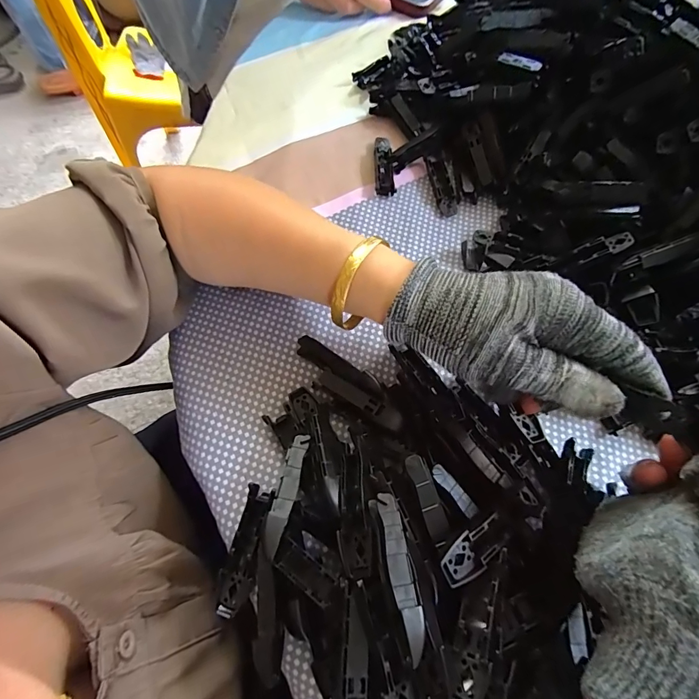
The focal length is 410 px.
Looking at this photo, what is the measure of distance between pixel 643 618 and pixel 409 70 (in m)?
0.448

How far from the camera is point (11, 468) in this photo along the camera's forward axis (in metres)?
0.195

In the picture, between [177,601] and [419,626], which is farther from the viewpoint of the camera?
[177,601]

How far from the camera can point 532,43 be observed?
13.12 inches

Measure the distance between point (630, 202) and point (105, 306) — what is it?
0.361 metres

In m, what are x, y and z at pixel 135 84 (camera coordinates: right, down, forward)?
(-0.560, -0.697, 1.083)

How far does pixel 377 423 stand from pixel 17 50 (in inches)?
104.73

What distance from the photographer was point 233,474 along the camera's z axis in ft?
0.860

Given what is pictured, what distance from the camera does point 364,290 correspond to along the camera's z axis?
0.222m

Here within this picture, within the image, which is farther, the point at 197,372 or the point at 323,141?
the point at 323,141

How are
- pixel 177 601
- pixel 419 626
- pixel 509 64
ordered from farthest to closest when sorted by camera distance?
pixel 509 64 > pixel 177 601 > pixel 419 626

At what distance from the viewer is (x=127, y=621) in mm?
233

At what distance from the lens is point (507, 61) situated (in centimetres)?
33.8

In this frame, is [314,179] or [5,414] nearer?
[5,414]

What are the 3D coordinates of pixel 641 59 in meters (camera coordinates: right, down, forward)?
(0.212, -0.211, 0.292)

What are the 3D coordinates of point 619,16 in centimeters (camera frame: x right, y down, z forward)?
(20.3, -25.0, 30.2)

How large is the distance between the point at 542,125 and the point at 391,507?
337 millimetres

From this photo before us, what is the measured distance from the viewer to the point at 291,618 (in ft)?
0.721

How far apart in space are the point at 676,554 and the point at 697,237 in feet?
0.759

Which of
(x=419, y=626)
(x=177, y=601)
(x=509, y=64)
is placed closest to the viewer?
(x=419, y=626)

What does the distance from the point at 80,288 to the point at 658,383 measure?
28.4 cm

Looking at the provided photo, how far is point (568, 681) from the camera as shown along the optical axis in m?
0.201

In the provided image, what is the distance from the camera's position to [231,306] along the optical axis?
1.009 ft
